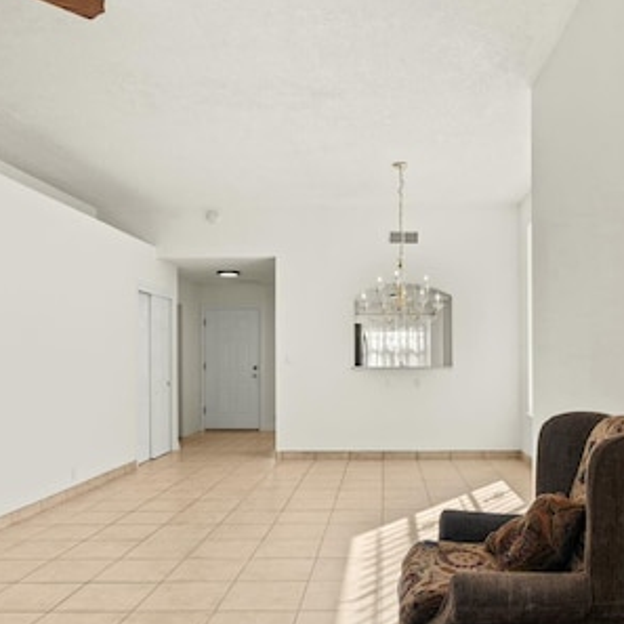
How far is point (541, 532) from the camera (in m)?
2.129
